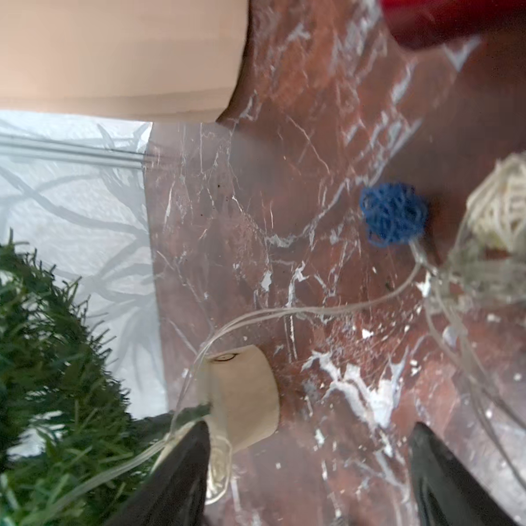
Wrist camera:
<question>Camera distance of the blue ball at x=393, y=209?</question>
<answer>It's roughly 12.4 centimeters from the lens.</answer>
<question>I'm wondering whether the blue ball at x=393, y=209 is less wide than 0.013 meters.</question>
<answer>nope</answer>
